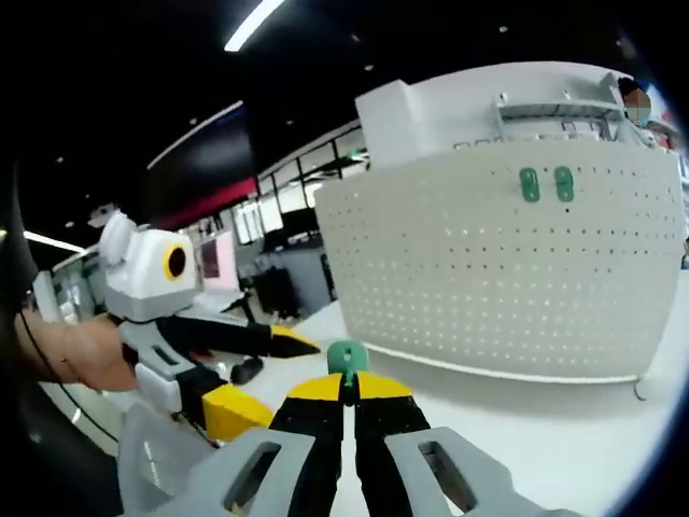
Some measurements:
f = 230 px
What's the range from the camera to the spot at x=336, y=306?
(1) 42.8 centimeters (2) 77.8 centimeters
2
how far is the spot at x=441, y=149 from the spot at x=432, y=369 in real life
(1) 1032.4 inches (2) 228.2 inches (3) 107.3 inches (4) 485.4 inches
3
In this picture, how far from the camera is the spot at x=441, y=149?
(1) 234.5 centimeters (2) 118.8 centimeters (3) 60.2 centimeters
1
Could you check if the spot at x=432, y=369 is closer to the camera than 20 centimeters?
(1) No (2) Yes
1
